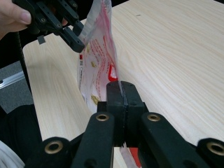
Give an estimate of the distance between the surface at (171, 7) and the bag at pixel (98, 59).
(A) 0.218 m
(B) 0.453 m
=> B
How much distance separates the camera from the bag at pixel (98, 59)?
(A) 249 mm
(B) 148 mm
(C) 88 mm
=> B
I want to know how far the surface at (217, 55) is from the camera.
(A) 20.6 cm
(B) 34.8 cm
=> B
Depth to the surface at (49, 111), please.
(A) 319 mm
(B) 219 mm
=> A
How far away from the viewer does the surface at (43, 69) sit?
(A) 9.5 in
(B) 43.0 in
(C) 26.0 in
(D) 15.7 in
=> D
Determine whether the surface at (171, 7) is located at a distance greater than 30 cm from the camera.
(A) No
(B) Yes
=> B
